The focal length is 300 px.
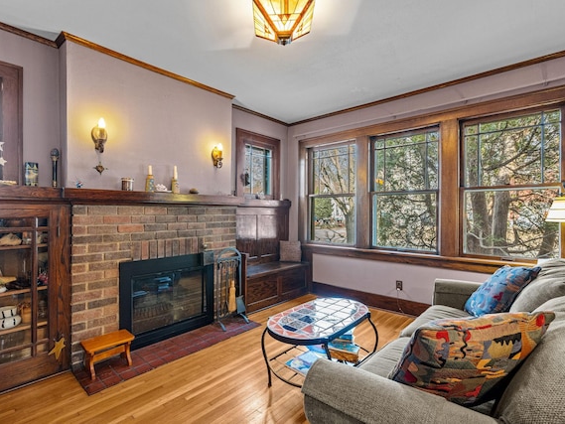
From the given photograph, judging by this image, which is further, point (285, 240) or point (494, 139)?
point (285, 240)

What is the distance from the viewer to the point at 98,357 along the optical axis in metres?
2.34

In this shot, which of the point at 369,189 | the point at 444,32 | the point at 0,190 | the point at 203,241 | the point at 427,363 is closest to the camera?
the point at 427,363

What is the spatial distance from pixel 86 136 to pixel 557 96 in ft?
14.3

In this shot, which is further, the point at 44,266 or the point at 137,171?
the point at 137,171

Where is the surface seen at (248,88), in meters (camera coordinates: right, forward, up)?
(-0.41, 3.56, 1.47)

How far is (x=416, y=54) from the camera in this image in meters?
2.84

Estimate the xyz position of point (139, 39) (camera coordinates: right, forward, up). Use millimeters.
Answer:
(-1211, 2479, 1460)

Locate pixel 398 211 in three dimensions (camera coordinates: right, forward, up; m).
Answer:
(1.53, 4.06, 0.01)

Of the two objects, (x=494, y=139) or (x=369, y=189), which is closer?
(x=494, y=139)

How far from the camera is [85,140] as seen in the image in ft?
8.22

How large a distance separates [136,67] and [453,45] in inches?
115

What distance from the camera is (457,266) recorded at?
3478mm

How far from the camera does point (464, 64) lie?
307 cm

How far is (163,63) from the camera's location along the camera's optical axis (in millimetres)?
2894

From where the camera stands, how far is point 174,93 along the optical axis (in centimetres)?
317

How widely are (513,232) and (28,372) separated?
4.60 metres

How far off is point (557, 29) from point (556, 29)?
10 mm

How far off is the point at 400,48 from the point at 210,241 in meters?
2.71

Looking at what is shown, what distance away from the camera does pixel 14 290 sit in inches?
85.8

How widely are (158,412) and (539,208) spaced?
3.87 metres

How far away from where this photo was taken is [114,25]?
7.49ft

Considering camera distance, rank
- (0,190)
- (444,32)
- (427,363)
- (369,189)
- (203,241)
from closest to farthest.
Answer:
(427,363) → (0,190) → (444,32) → (203,241) → (369,189)
